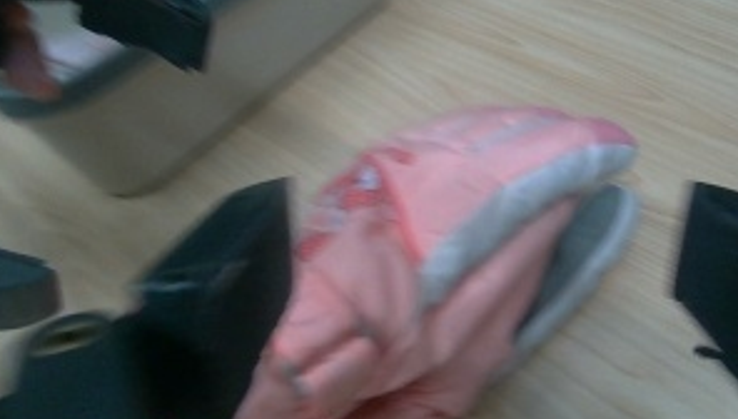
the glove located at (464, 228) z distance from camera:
17 cm
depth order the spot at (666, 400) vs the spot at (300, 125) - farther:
the spot at (300, 125)
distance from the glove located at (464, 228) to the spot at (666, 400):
12 cm
